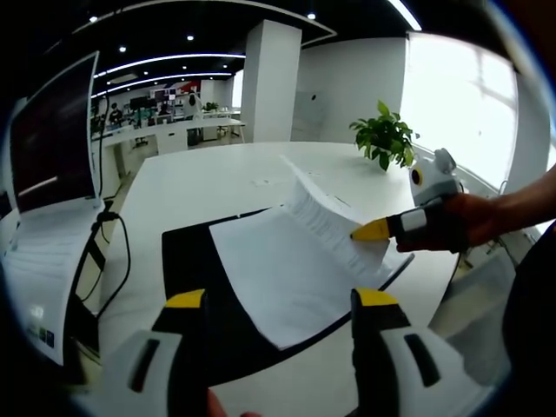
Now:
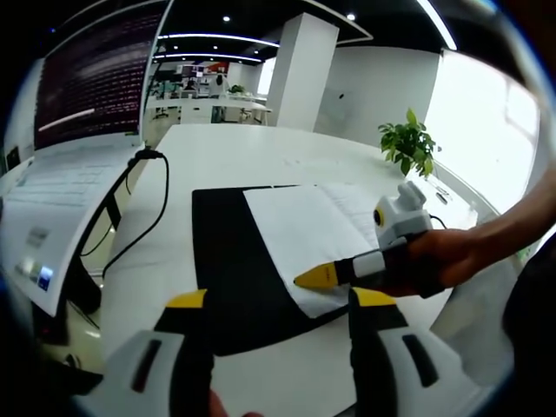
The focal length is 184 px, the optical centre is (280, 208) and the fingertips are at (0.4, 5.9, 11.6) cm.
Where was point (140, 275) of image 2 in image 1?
[125, 323]
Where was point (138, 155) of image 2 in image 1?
[99, 217]
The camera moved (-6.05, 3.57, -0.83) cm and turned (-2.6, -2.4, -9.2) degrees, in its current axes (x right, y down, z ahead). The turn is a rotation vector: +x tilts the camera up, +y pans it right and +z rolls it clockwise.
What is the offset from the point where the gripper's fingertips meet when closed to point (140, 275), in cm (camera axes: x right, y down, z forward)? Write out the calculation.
Same point in image 1: (125, 323)
Lens distortion: too large to triangulate
Depth ≈ 18.2 cm
Right of the camera ≈ -19.0 cm
Down from the camera ≈ 9.1 cm
From the fingertips = (right, down, depth) - fingertips = (-19.0, 9.1, 18.2) - (0.4, 5.9, 11.6) = (-19.4, 3.2, 6.6) cm
Between the fingers? no
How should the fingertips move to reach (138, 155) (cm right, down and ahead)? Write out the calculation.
Same point in image 1: (99, 217)
Lens distortion: too large to triangulate
Depth ≈ 17.9 cm
Right of the camera ≈ -18.5 cm
Down from the camera ≈ -7.0 cm
From the fingertips = (right, down, depth) - fingertips = (-18.5, -7.0, 17.9) - (0.4, 5.9, 11.6) = (-18.9, -12.9, 6.3) cm
Between the fingers? no
